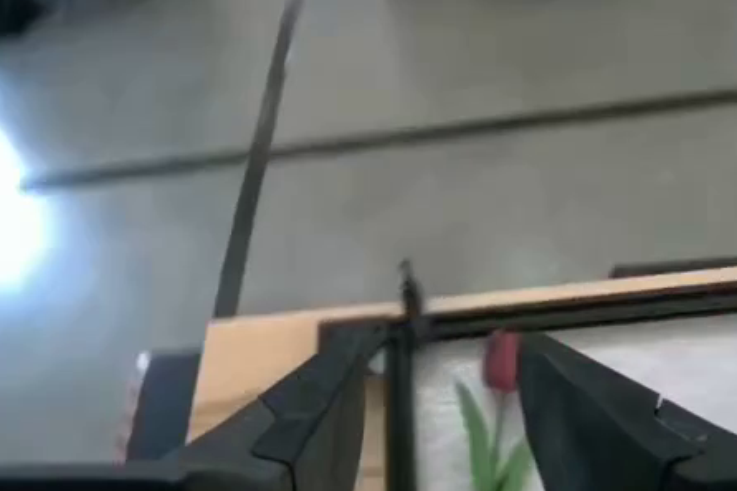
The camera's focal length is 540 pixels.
**Question:** How far in front of the tool tip does the dark red bud located at (501, 359) sit along the gripper's axis, ignoring sideways offset (inches)? Leave out the unit.
**Answer:** 10.7

**Question:** how much left or right till im lined up with the dark red bud located at (501, 359)
(in inches) Leave out the unit. Positive means right.
**Answer:** +2.9

**Question:** Point the gripper at the dark red bud located at (501, 359): going by the camera picture, up or down?
**Answer:** down

